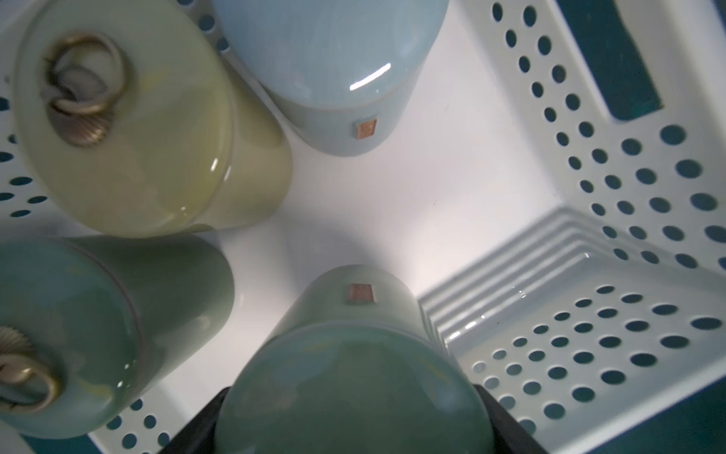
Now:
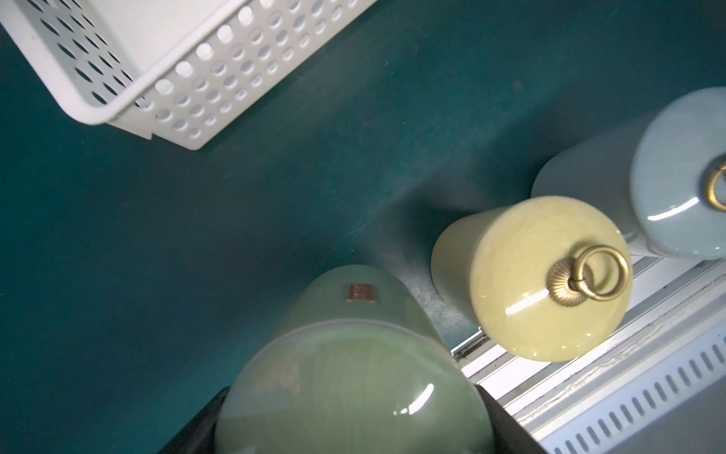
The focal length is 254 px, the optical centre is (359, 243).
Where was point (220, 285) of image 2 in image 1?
out of view
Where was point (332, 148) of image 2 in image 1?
out of view
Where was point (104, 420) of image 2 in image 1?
out of view
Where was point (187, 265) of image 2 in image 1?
out of view
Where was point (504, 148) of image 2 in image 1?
out of view
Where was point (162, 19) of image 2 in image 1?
[208, 365]
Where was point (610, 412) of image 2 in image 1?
out of view
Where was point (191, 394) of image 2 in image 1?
out of view
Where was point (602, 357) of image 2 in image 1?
out of view
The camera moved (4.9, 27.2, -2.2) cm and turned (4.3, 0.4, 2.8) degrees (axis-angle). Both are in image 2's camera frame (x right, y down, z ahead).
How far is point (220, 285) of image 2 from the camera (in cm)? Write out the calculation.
Same point in image 1: out of view, so can't triangulate
Depth ≈ 21.8 cm
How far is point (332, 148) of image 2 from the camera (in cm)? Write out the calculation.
Same point in image 1: out of view, so can't triangulate
Depth ≈ 21.0 cm
